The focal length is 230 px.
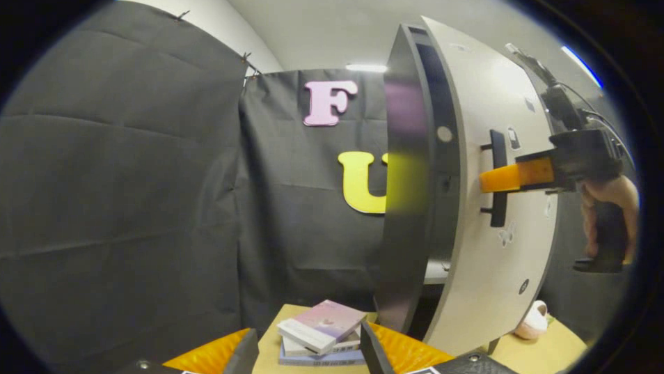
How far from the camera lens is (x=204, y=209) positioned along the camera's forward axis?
0.81 m

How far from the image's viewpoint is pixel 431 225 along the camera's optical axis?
349 mm

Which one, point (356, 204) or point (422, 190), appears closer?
point (422, 190)

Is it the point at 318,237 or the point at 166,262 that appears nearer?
the point at 166,262

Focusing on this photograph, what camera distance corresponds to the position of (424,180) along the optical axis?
1.220ft

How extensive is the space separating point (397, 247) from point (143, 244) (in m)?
0.79

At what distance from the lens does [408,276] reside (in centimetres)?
39.0

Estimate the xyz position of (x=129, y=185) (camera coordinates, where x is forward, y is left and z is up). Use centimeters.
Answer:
(48.5, 62.9, 3.1)

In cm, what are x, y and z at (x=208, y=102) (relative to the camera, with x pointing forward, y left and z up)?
(84.1, 54.1, 46.0)

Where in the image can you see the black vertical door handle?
[497, 217]

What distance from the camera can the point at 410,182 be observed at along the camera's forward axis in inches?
17.85

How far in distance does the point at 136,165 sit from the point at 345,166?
874mm

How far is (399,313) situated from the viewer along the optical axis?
38.8 cm

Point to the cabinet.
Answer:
[404,189]

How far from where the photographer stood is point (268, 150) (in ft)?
3.42

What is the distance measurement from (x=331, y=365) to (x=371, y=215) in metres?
0.72

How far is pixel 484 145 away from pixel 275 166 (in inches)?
34.95

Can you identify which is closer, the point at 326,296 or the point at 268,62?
the point at 326,296

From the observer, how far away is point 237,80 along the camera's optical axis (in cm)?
105.9
